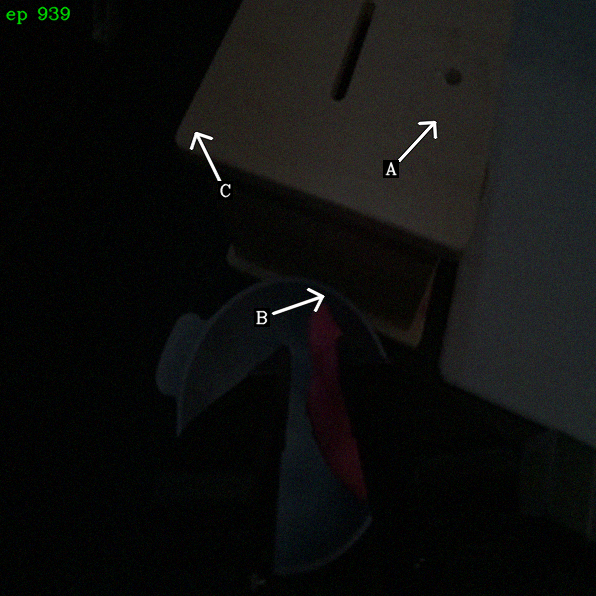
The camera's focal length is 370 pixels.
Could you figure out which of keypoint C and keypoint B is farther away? keypoint B
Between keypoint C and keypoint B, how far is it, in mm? 100
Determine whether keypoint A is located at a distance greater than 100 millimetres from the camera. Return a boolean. true
